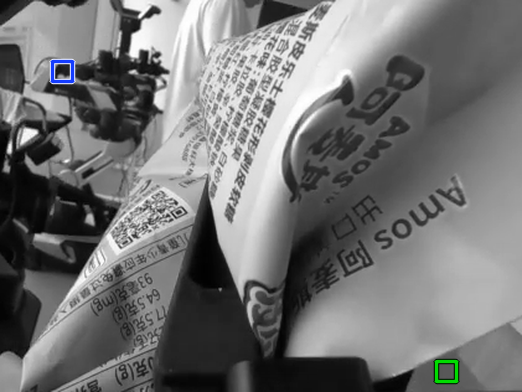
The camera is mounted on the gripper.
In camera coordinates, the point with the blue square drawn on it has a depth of 1.443m.
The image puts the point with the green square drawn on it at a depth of 0.908m.
